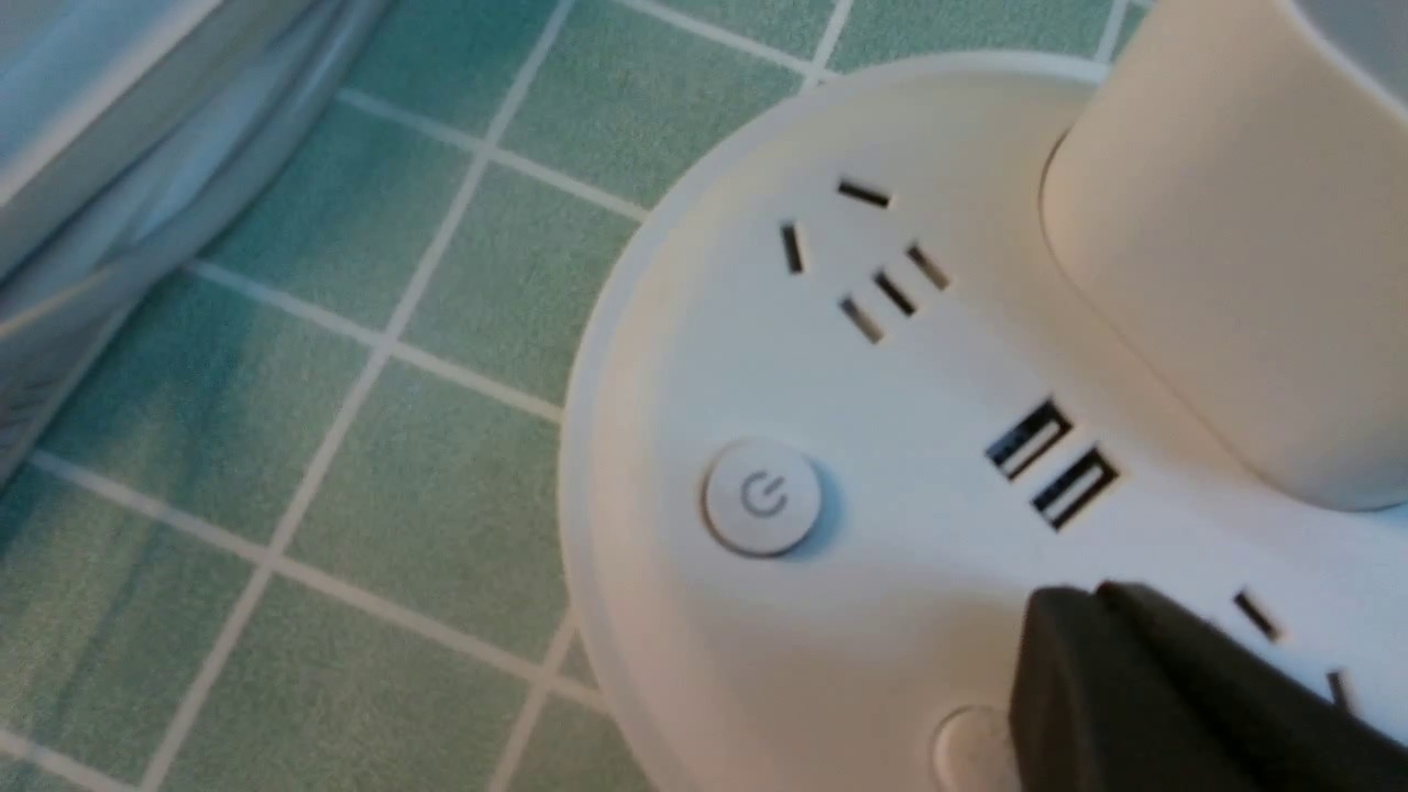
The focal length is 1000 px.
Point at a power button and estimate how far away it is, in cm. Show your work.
Position in the image: (760, 487)
Edges: (762, 439), (762, 556)
Size in the image = 556 − 439 = 117 px
True size ≈ 1.5 cm
Depth = focal length × true size / size in the image = 1000 × 1.5 / 117 = 12.8 cm
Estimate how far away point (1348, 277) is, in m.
0.098
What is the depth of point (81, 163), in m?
0.148
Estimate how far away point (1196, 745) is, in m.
0.087
